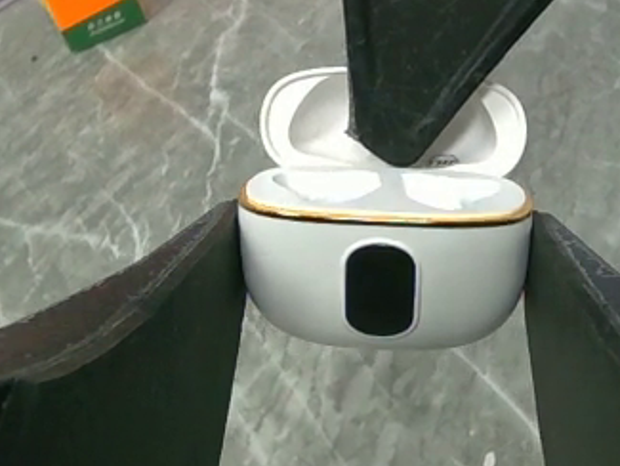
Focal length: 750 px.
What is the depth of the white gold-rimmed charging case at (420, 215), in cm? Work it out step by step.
Physical size: about 5.2 cm
Opposite edges: (241, 195), (531, 228)
Size in pixels = sqrt((531 - 241)^2 + (228 - 195)^2) = 292 px
Depth = focal length * physical size / size in pixels = 750 * 5.2 / 292 = 13.4 cm
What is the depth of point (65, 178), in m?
0.500
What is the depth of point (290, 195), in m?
0.133
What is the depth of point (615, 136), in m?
0.478
